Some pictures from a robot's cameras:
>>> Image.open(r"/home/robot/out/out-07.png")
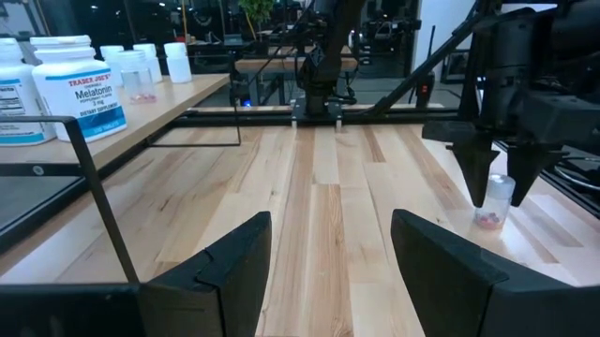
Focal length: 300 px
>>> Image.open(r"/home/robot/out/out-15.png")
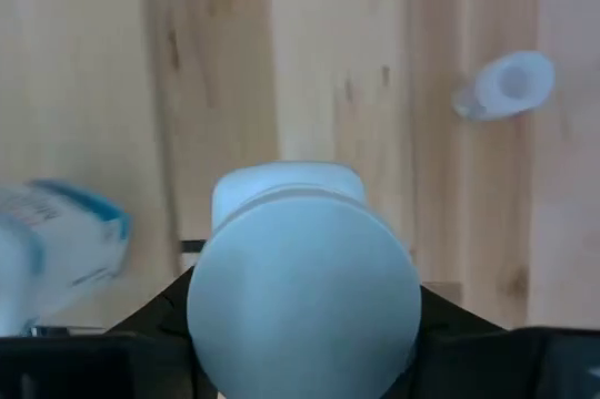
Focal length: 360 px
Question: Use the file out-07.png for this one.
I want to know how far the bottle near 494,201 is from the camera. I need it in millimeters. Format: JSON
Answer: {"value_mm": 358}

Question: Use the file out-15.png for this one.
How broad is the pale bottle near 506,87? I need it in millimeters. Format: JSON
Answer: {"value_mm": 31}

